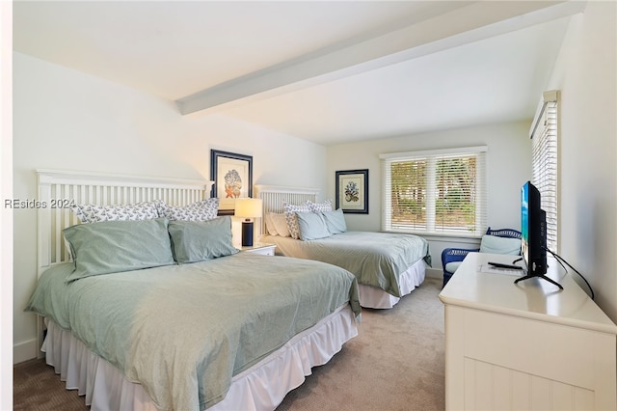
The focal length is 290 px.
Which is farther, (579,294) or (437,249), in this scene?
(437,249)

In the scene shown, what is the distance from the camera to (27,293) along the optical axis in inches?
89.0

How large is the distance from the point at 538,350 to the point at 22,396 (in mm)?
2810

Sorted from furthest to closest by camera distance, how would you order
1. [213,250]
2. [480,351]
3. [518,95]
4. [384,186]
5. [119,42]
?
[384,186] → [518,95] → [213,250] → [119,42] → [480,351]

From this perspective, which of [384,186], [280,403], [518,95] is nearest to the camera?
[280,403]

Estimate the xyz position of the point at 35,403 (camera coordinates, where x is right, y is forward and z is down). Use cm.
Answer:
(-167, 179, 121)

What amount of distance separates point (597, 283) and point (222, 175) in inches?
140

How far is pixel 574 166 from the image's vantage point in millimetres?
1713

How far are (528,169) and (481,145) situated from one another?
681mm

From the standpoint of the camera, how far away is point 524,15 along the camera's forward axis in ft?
5.00

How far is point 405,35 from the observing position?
1841 mm

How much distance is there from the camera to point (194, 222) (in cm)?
265

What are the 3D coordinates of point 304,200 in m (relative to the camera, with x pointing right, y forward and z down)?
(-0.08, 5.19, -0.09)

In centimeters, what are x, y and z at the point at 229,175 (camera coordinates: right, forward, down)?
(-105, 392, -40)

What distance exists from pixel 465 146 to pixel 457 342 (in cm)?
403

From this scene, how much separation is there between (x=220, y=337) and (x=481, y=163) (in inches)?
174

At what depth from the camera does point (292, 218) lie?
159 inches

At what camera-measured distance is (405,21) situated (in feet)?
5.95

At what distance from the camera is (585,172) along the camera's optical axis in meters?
1.49

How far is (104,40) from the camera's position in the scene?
2.05 m

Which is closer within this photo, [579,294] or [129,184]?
[579,294]

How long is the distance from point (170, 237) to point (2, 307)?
2083mm
